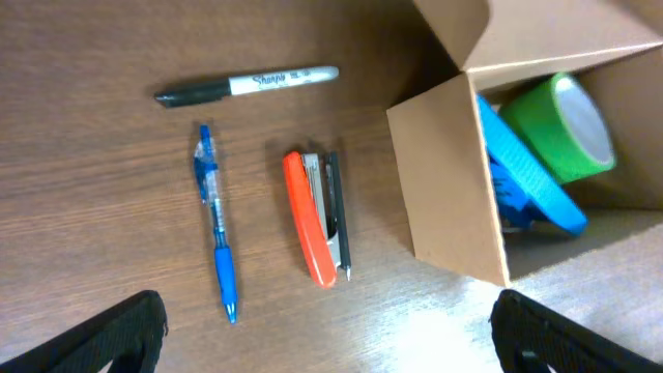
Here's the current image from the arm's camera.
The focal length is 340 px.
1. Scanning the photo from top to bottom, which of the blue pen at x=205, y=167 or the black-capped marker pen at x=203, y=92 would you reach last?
the blue pen
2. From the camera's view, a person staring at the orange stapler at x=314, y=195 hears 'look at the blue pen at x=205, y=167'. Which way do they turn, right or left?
left
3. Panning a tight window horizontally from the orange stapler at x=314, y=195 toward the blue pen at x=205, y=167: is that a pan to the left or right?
left
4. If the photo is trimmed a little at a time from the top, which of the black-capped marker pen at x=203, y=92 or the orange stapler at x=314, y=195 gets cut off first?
the black-capped marker pen
